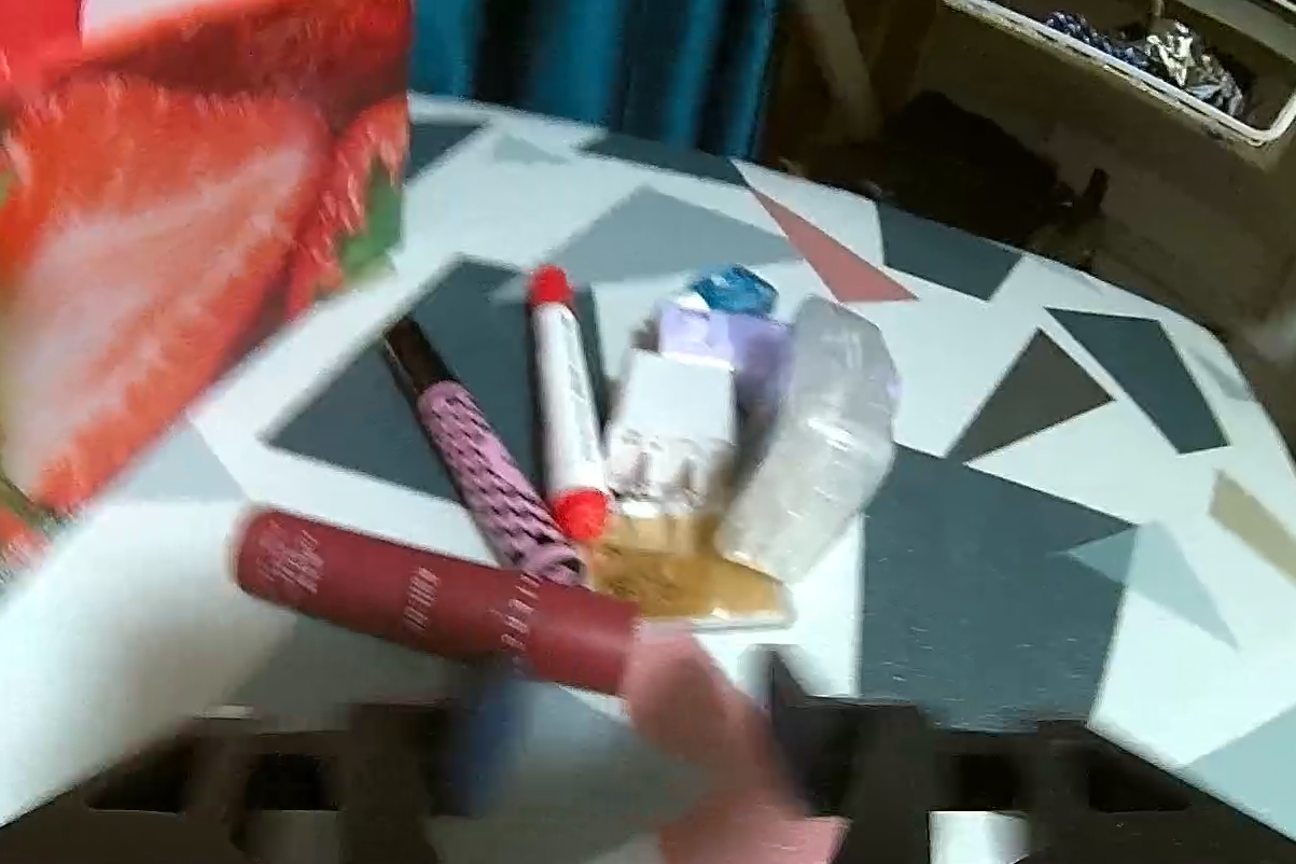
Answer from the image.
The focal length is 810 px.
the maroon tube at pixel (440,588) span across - 2.4 cm
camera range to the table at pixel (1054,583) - 24.9 cm
